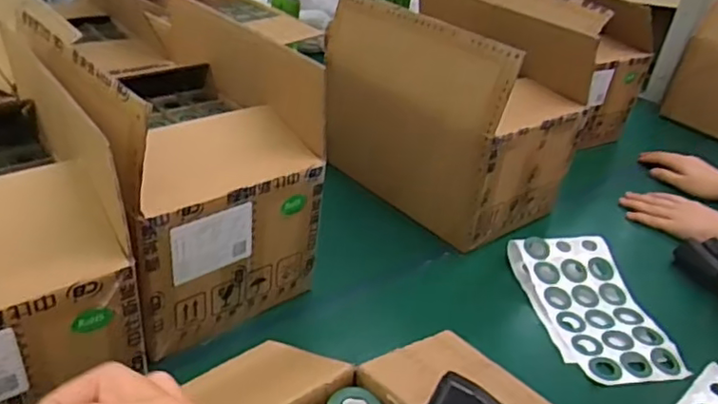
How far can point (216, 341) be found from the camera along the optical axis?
0.601 meters

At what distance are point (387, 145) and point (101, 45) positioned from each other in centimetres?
38.5

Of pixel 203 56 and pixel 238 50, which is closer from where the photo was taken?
pixel 238 50

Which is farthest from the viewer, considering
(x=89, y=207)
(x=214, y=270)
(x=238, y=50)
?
(x=238, y=50)

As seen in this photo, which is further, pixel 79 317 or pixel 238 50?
pixel 238 50

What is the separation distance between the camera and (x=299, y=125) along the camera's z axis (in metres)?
0.594

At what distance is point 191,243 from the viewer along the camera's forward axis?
0.518 metres

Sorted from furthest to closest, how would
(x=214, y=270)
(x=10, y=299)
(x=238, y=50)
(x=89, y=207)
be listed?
(x=238, y=50), (x=214, y=270), (x=89, y=207), (x=10, y=299)

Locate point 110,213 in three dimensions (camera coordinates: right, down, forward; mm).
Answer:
(-182, 8, 446)

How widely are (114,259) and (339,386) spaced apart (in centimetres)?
18.8

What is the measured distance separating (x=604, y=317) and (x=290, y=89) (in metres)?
0.406

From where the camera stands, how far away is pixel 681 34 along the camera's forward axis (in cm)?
111.9

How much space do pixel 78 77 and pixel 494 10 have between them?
0.521m

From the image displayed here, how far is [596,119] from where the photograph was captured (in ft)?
3.245

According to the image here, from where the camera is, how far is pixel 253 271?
0.589 m

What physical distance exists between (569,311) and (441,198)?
18.8 centimetres

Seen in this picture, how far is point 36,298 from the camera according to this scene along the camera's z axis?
399mm

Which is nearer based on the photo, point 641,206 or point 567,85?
point 567,85

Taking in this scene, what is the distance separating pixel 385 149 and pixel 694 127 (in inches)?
24.33

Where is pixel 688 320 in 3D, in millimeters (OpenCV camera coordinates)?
(384, 139, 748)

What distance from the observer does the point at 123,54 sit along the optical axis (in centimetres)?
77.0

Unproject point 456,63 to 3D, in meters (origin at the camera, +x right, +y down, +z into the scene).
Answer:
(0.105, -0.152, 0.690)

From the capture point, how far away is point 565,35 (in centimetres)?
73.6
